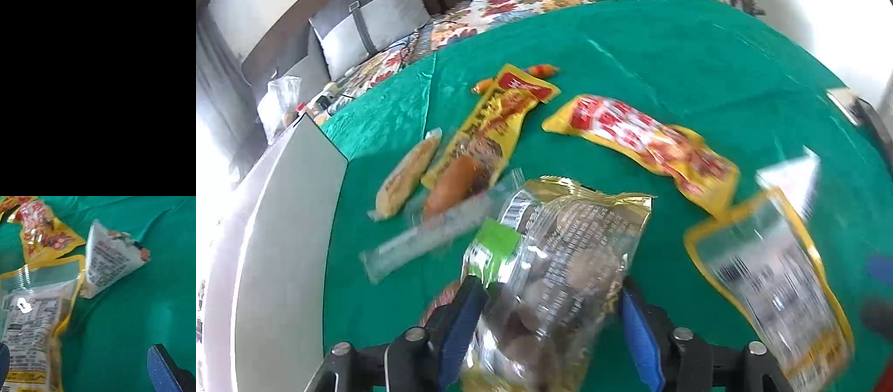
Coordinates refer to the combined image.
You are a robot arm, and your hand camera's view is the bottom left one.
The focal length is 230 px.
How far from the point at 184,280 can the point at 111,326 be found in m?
0.066

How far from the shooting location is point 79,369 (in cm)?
15.5

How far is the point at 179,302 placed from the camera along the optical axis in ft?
0.530

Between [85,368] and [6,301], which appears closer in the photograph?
[85,368]

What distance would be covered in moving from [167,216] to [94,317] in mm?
129

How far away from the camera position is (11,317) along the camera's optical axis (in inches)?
7.04

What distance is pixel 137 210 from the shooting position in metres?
0.242

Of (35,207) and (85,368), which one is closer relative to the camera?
(85,368)

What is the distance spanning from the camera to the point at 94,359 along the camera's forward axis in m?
0.157

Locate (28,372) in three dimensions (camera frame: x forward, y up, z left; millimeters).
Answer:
(138, -50, 44)

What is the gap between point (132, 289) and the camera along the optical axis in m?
0.183

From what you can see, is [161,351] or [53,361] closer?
[161,351]

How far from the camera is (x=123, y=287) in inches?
7.31

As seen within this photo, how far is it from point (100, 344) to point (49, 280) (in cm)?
7.3

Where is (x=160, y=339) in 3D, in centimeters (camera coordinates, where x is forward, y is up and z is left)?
(15.0, -3.1, -4.2)

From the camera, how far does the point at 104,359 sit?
154mm
